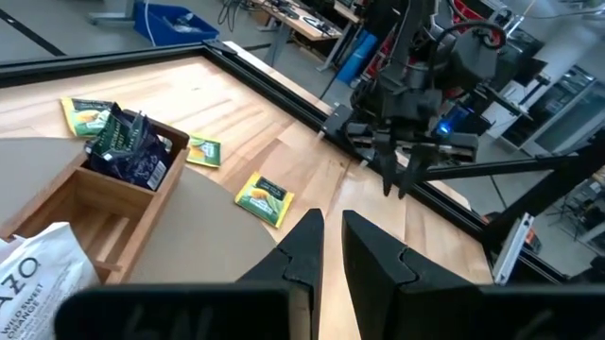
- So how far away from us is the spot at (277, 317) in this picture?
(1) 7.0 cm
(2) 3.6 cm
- 2
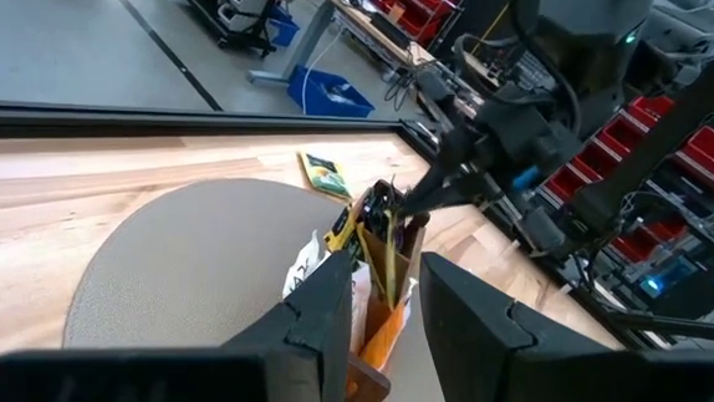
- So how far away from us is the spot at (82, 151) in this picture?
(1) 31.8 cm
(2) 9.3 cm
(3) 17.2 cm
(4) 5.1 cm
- 1
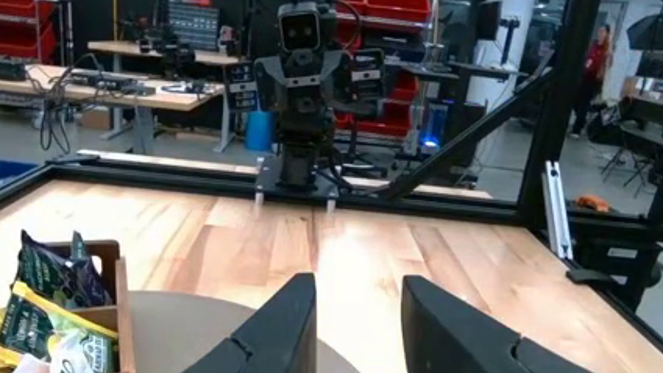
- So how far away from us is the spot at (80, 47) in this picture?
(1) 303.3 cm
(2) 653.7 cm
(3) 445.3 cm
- 3
